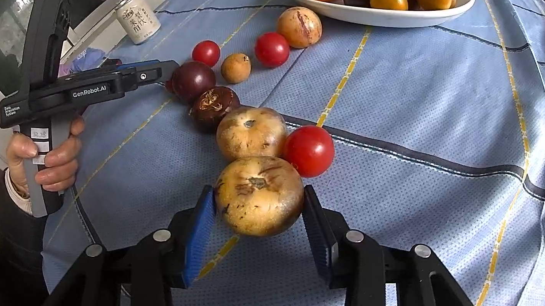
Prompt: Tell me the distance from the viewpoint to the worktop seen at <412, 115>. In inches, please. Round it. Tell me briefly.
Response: Somewhere near 6 inches.

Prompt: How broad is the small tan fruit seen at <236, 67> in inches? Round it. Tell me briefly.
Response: Looks like 1 inch.

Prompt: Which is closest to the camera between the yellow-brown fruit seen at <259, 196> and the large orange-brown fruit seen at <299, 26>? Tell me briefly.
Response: Should be the yellow-brown fruit.

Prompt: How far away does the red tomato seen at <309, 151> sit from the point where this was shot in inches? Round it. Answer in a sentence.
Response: The depth is 5 inches.

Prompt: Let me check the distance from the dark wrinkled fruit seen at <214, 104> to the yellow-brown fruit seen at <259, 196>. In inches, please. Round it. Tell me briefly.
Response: roughly 4 inches

